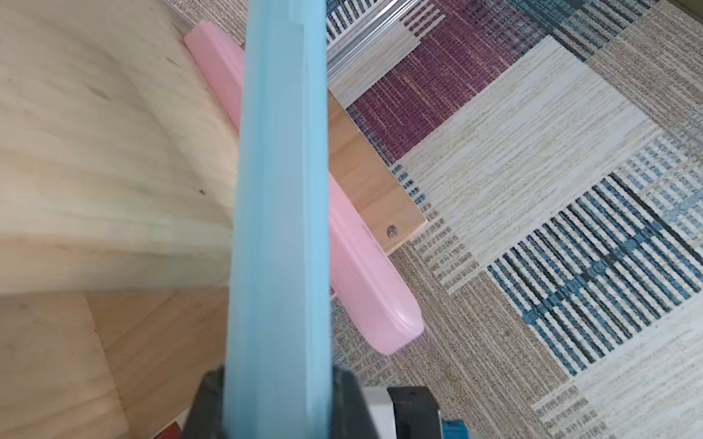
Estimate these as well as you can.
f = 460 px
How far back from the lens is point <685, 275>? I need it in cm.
67.5
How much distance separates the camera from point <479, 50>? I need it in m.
0.777
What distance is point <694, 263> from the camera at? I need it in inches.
26.5
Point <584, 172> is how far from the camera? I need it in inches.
28.2
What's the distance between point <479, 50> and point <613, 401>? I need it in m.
0.498
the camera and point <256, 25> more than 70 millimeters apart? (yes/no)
yes
